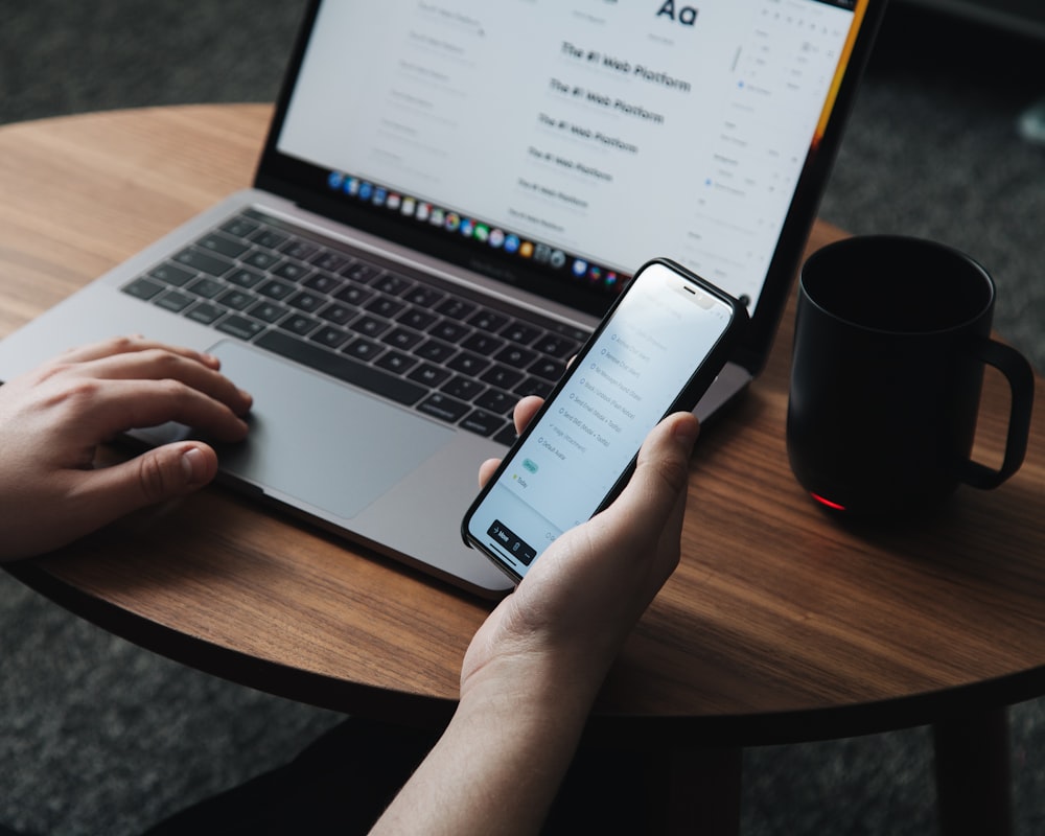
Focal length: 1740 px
Query: Along whichever side is longest, how long is the smartphone @ [605, 412]?
A: 14 cm
B: 7 cm
Result: A
